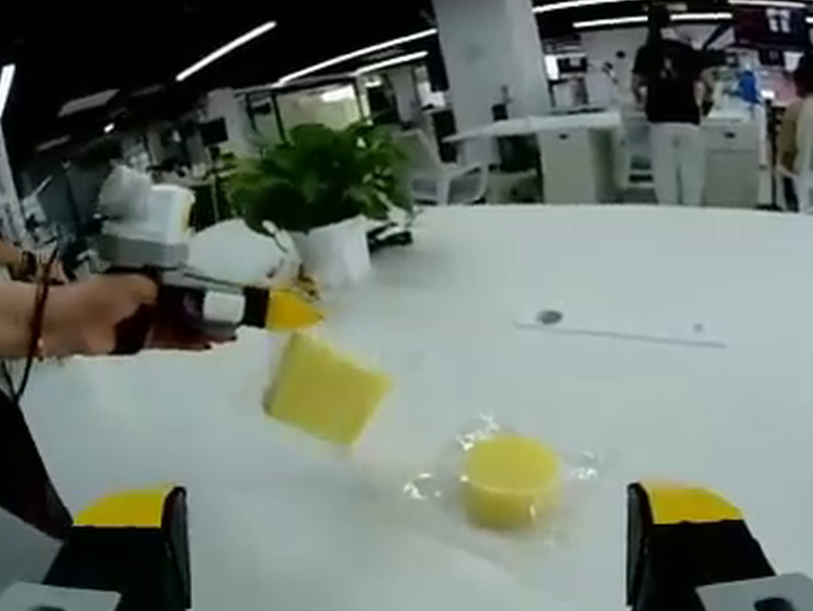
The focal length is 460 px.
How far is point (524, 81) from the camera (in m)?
5.053
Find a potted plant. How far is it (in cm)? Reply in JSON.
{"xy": [314, 188], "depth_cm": 74.6}
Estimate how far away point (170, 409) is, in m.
0.589
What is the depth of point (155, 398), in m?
0.626
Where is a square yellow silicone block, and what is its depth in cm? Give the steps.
Position in the image: (324, 394)
Edge pixels: (279, 371), (372, 414)
Size in pixels = √((372 - 279)² + (414 - 371)²) = 102 px
Actual size ≈ 8.5 cm
Distance = focal length × actual size / size in pixels = 460 × 8.5 / 102 = 38.3 cm
